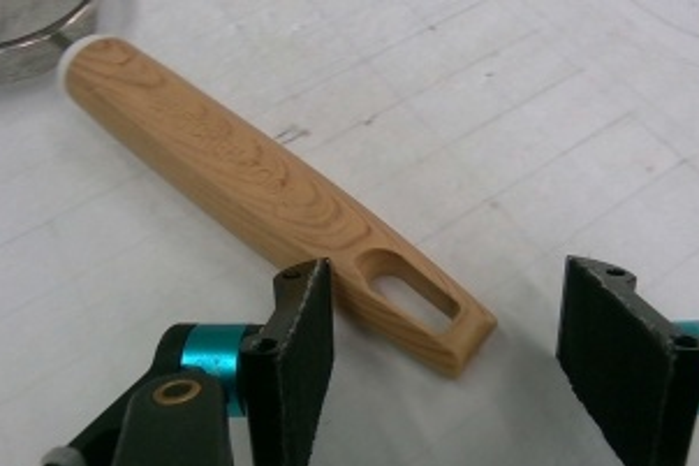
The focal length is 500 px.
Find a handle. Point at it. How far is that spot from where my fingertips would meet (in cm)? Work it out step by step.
Where the fingertips would meet: pixel (434, 316), depth ≈ 11.2 cm
Handle: pixel (253, 186), depth ≈ 10.7 cm
Forward = object depth − fingertip depth = 10.7 − 11.2 = -0.5 cm
Right of the fingertips ≈ -3.9 cm
Down from the fingertips ≈ -2.8 cm
Distance = √(forward² + right² + down²) = √((-0.5)² + (-3.9)² + (-2.8)²) = 4.8 cm
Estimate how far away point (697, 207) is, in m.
0.119
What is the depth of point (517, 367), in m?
0.104
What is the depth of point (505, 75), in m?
0.139
